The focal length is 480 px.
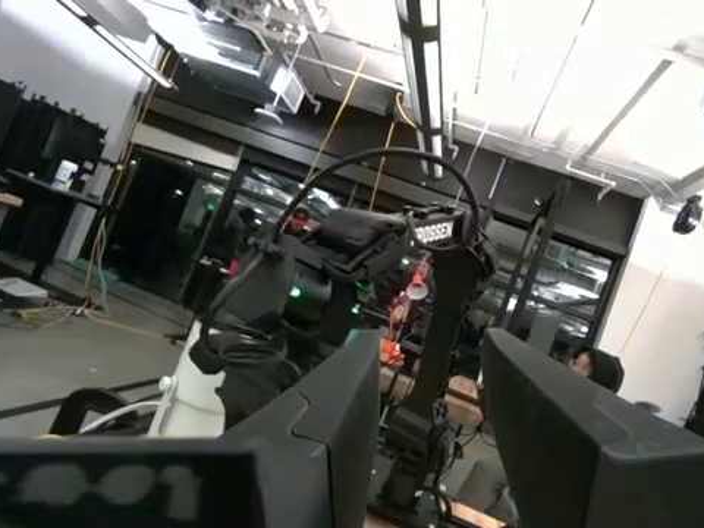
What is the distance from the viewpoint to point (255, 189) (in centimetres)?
537.9

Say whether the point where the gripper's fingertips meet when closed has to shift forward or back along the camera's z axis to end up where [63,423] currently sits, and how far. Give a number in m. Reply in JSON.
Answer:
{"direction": "forward", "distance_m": 0.556}

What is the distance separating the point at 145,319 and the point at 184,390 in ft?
15.883

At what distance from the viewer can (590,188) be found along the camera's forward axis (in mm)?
4705

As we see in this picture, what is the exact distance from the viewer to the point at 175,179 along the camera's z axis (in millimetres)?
5488

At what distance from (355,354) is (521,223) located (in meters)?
5.047

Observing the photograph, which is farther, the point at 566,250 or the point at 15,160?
the point at 566,250

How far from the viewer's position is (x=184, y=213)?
5427 mm

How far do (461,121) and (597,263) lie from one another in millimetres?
1979

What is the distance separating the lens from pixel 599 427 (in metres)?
0.060

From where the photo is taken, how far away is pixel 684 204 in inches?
159.10

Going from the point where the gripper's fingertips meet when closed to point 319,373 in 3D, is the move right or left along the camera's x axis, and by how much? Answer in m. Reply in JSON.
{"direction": "left", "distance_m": 0.025}

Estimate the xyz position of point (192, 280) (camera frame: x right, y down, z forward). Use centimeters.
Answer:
(-170.4, 18.4, 529.2)

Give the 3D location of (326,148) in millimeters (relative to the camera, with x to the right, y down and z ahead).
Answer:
(-273, -1278, 5337)

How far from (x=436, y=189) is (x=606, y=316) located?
6.978 ft

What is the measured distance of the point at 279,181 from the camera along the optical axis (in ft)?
17.573

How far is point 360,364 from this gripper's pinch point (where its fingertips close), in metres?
0.030

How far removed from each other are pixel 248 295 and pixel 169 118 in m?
5.789

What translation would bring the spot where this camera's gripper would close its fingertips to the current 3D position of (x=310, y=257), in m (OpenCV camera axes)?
(-0.054, -0.026, 0.298)

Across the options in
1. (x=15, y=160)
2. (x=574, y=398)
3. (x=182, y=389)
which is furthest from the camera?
(x=15, y=160)

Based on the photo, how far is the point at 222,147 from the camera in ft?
17.938

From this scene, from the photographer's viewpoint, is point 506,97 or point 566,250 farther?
point 566,250

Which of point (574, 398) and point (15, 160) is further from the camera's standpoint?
point (15, 160)

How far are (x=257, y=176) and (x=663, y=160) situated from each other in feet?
13.328

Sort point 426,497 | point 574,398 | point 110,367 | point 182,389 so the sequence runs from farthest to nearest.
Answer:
1. point 110,367
2. point 426,497
3. point 182,389
4. point 574,398

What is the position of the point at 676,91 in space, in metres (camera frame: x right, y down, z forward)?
(2.320, -1.234, 3.187)

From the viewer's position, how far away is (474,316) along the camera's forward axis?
2.096ft
